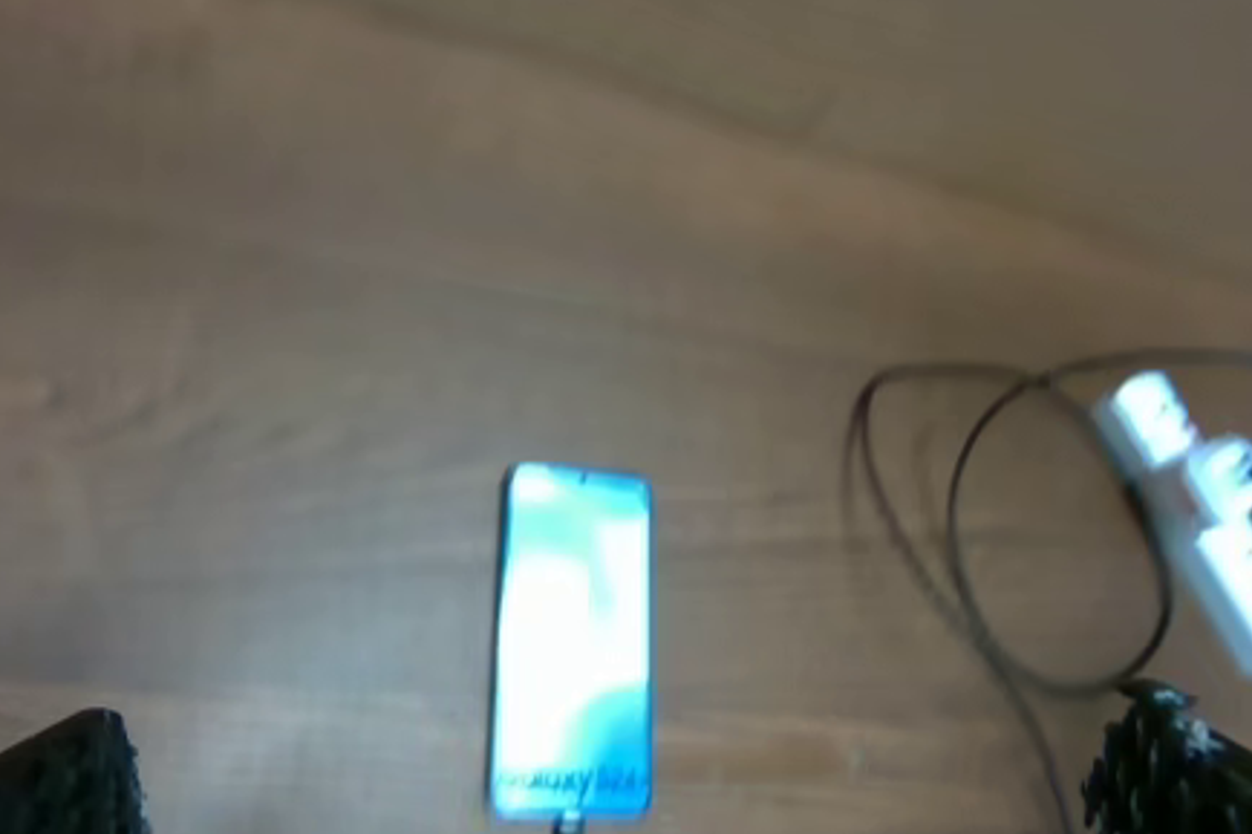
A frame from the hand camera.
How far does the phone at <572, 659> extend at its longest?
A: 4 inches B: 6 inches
B: 6 inches

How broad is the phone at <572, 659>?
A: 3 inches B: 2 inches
A: 3 inches

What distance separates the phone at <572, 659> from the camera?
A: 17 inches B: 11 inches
A: 17 inches

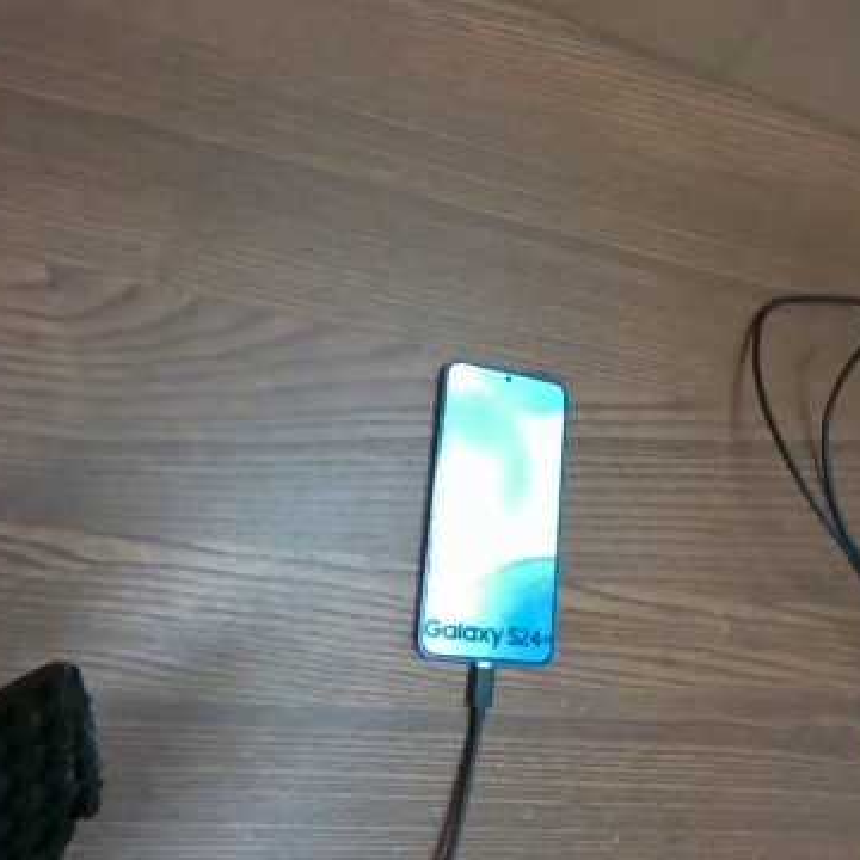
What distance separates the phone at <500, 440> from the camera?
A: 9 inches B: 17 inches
B: 17 inches

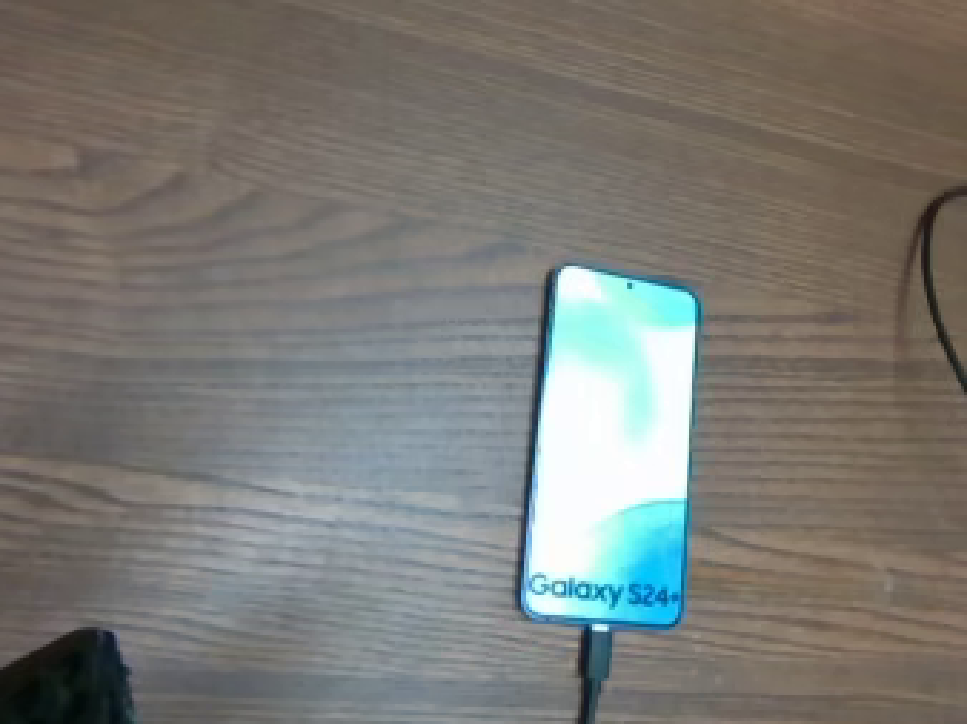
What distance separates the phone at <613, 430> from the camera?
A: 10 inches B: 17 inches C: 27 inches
B: 17 inches

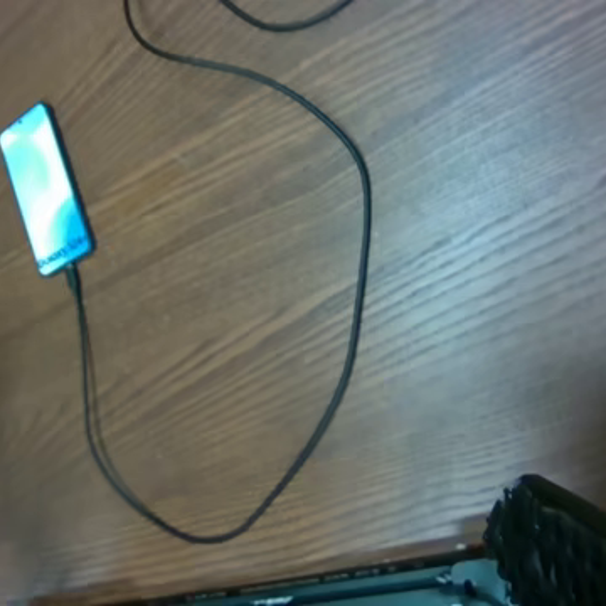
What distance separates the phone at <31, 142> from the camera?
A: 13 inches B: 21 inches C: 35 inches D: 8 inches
B: 21 inches

